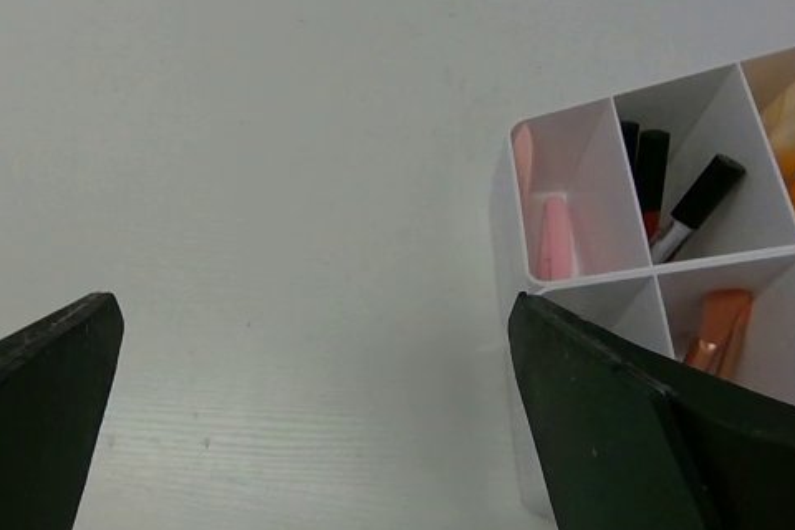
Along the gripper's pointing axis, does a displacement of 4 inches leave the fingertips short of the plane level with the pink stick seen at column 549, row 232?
yep
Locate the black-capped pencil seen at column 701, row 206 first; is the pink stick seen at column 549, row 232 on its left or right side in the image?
left
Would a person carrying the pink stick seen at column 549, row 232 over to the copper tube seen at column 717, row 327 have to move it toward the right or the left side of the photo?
right
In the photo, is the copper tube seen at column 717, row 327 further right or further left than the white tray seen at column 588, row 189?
right
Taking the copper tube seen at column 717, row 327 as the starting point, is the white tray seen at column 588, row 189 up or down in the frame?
up
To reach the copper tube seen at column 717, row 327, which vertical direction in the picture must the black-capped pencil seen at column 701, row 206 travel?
down
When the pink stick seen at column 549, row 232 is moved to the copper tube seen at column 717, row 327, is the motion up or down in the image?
down
